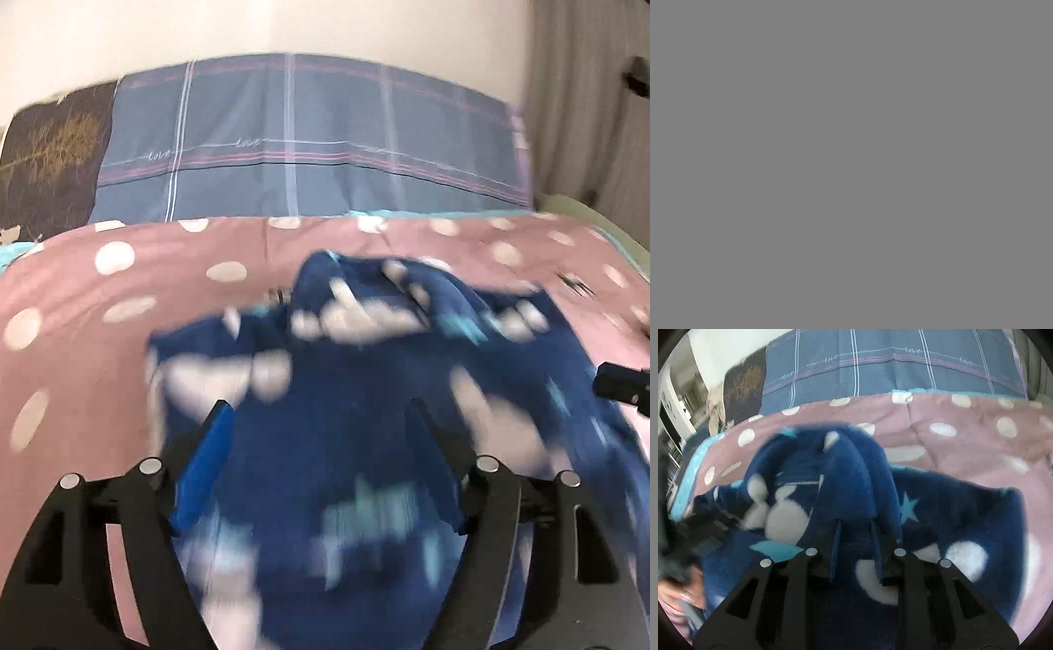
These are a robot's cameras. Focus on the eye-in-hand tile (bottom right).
Question: Less than 30 cm from the camera: is that where the dark brown cushion at (743, 386) is?
Answer: No

Question: Which lies at a shorter distance from the camera: pixel (764, 483) or the big blue plaid pillow at (892, 366)?
Answer: Pixel (764, 483)

Question: Pick the farther one: pixel (881, 545) or pixel (873, 391).
Answer: Pixel (873, 391)

Question: Please tell me the depth of pixel (924, 440) as seen from the camera.
Answer: ~27.2 cm

Question: How far back from the lens is pixel (886, 479)?
Answer: ~11.7 cm

